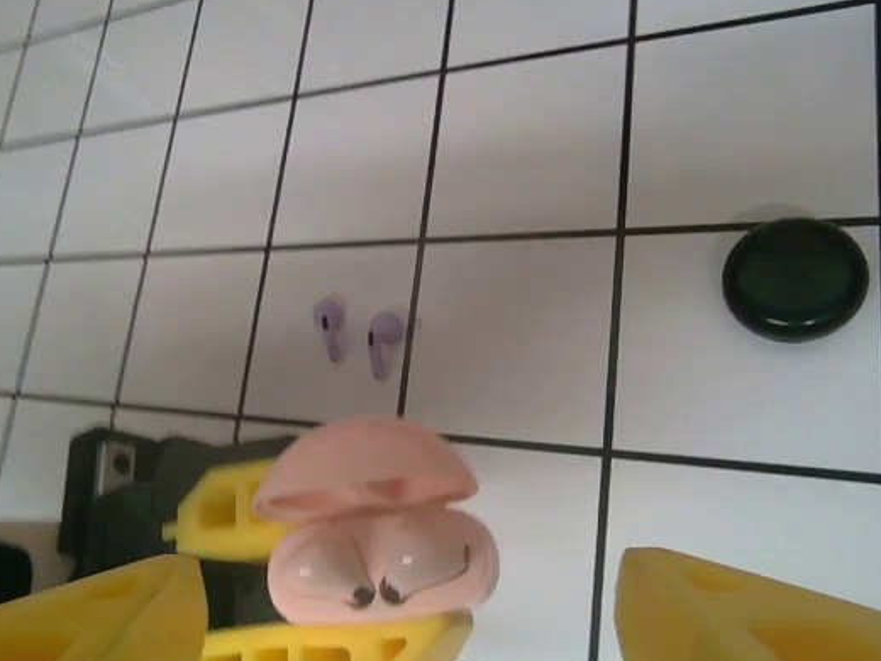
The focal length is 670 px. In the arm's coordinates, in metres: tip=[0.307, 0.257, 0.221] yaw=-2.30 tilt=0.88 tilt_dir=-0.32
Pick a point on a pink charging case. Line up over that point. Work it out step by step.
Pink charging case: at (378, 551)
Where the gripper would land: (511, 578)
Error right in the picture ≈ -0.023 m
Error up in the picture ≈ 0.005 m
Picture right, in the arm's axes = (cos(yaw), sin(yaw)) = (cos(-2.30), sin(-2.30)) = (-0.666, -0.746)
Picture up, in the arm's axes = (-sin(yaw), cos(yaw)) = (0.746, -0.666)
Move = error right × picture right + error up × picture up = -0.023 × (-0.666, -0.746) + 0.005 × (0.746, -0.666) = (0.019, 0.014) m
Target = tip + move = (0.307, 0.257) + (0.019, 0.014) = (0.326, 0.271) m
Length of the move = √(0.019² + 0.014²) = 0.024 m
Lined up to begin with (within 0.02 m)? 0.024 ≥ 0.02, so no
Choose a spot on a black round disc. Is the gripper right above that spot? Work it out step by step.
Black round disc: at (795, 273)
Where the gripper would land: (511, 578)
Error right in the picture ≈ 0.075 m
Error up in the picture ≈ 0.103 m
Picture right, in the arm's axes = (cos(yaw), sin(yaw)) = (cos(-2.30), sin(-2.30)) = (-0.666, -0.746)
Picture up, in the arm's axes = (-sin(yaw), cos(yaw)) = (0.746, -0.666)
Move = error right × picture right + error up × picture up = 0.075 × (-0.666, -0.746) + 0.103 × (0.746, -0.666) = (0.027, -0.125) m
Target = tip + move = (0.307, 0.257) + (0.027, -0.125) = (0.334, 0.132) m
Length of the move = √(0.027² + (-0.125)²) = 0.128 m
Lined up (within 0.02 m)? 0.128 ≥ 0.02, so no
